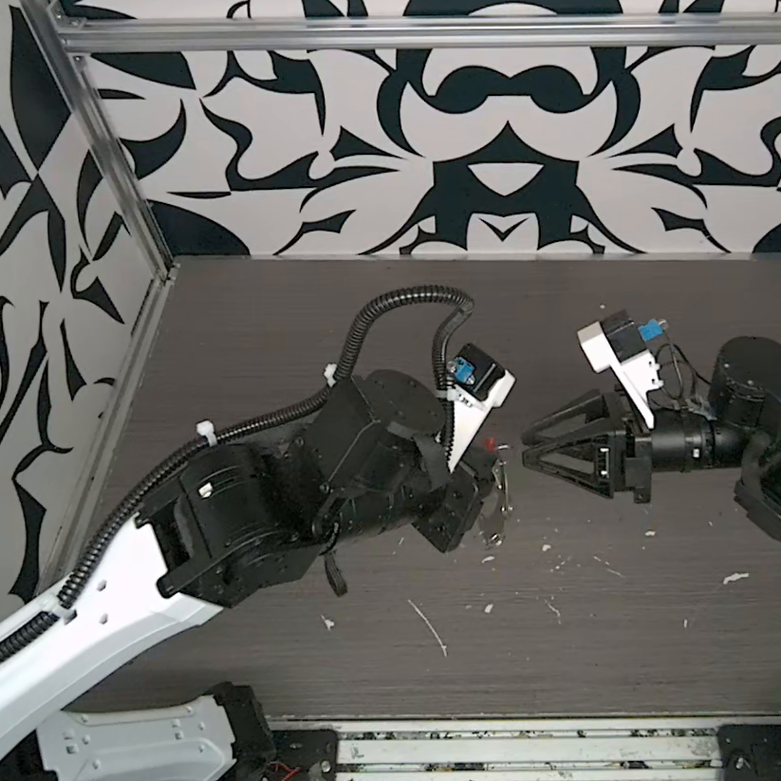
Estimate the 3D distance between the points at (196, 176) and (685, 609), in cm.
95.0
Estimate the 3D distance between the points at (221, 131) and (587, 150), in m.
0.56
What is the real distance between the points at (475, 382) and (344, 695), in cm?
49.0
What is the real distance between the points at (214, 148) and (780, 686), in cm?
105.1
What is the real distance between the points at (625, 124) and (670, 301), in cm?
29.7
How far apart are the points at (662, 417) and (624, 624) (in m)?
0.38
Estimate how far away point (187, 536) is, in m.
0.40
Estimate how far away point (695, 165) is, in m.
1.15
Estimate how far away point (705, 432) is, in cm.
58.7
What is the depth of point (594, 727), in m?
0.78
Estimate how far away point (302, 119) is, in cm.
107.5
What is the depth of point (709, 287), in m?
1.25
